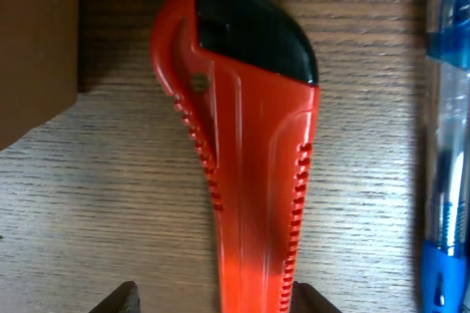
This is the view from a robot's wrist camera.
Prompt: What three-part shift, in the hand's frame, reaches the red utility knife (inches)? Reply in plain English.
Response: To land the fingertips on the red utility knife, translate the gripper 0.1in to the right, 2.7in up and 0.1in forward.

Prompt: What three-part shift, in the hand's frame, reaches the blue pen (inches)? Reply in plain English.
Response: To land the fingertips on the blue pen, translate the gripper 2.0in to the right, 2.9in up and 0.2in forward.

